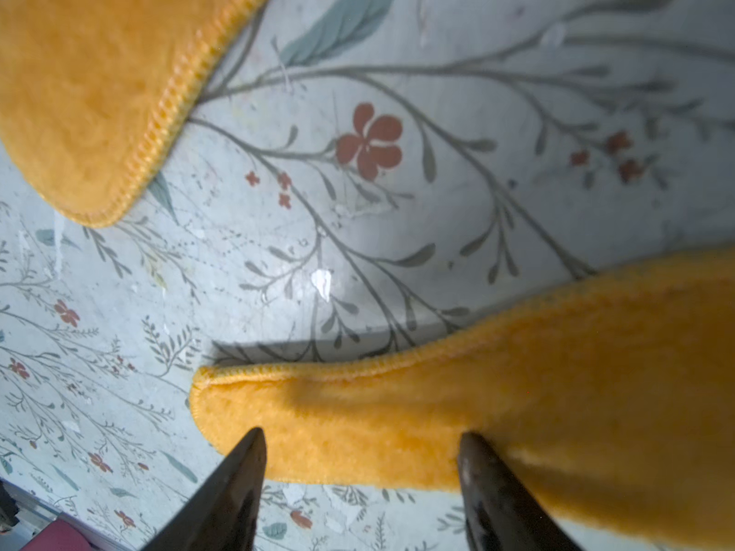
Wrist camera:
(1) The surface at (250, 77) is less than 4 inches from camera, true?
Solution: yes
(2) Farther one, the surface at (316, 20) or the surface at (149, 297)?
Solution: The surface at (149, 297), I'd say.
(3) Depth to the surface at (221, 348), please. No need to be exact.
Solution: 5 inches from the camera.
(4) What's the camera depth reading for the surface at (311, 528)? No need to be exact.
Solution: Its depth is about 6 inches.
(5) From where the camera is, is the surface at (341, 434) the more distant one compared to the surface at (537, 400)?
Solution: yes
